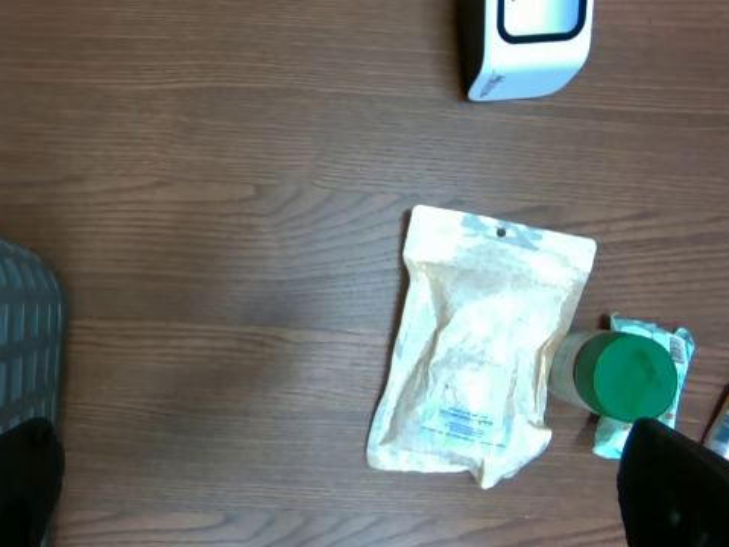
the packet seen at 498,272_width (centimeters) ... 13.0
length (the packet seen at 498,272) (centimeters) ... 21.7
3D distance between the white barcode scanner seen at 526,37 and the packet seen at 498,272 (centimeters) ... 18.8
